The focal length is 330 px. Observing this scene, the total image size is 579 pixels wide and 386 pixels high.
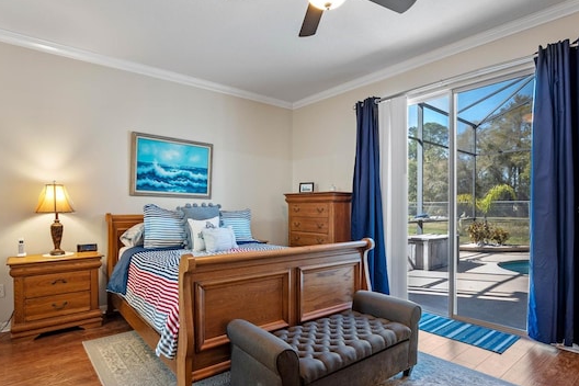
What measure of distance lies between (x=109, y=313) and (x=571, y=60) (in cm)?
465

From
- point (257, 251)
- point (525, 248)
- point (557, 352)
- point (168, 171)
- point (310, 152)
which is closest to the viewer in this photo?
point (257, 251)

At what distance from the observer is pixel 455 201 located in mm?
3531

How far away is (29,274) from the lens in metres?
2.65

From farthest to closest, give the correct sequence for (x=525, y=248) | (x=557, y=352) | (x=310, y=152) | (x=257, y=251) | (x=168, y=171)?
(x=310, y=152) > (x=168, y=171) > (x=525, y=248) > (x=557, y=352) > (x=257, y=251)

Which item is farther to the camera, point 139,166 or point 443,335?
point 139,166

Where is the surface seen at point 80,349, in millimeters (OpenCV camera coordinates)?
(-1693, 1264, 2513)

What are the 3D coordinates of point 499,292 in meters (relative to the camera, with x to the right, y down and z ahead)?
(2.17, 1.04, 3.57)

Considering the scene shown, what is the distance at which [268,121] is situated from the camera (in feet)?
16.2

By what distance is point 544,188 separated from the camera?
276 centimetres

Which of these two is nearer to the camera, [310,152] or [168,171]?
[168,171]

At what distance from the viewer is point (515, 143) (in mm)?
3302

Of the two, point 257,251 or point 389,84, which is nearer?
point 257,251

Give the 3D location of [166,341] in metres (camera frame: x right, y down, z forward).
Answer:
(-0.71, 0.85, 1.81)

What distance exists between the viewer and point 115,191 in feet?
11.5

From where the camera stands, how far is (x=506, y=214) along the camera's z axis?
3.34m

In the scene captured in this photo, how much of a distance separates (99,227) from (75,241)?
0.86 feet

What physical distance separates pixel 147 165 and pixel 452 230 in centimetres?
337

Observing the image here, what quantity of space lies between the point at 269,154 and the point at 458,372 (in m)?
3.49

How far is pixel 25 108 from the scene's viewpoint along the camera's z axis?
3016 mm

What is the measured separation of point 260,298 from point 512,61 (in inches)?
117

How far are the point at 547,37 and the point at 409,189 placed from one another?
5.76ft

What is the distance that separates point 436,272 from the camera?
14.7 ft
